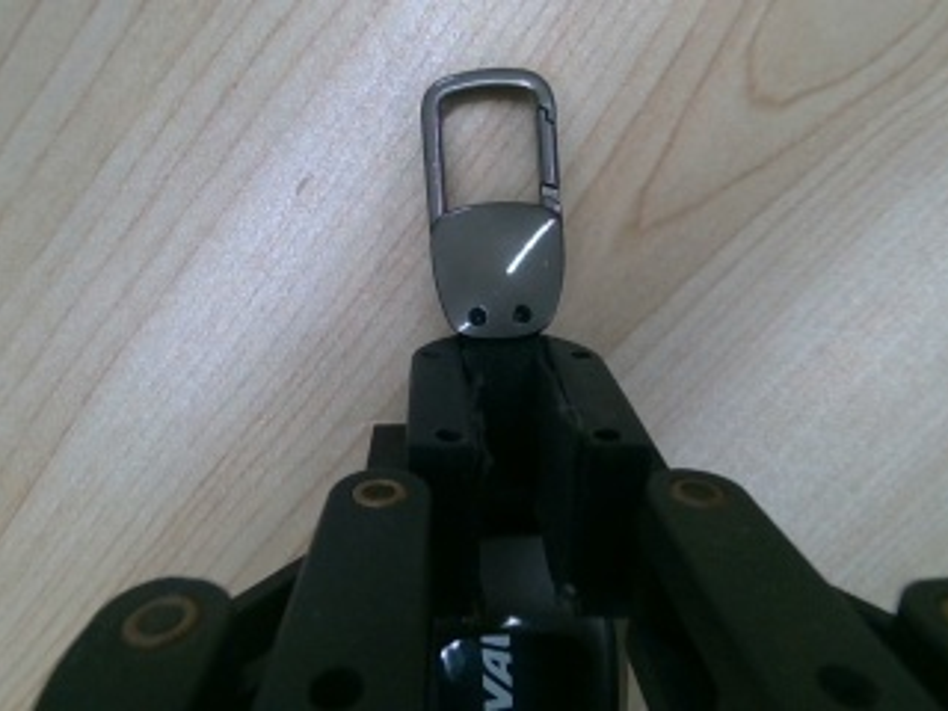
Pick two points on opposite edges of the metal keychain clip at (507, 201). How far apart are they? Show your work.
Actual span: about 2.1 cm
Opposite edges: (432, 206), (559, 199)
Apparent span = sqrt((559 - 432)^2 + (206 - 199)^2) = 127 px
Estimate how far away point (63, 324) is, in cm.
11.8
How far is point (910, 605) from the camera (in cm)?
5.7
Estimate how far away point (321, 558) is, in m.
0.063
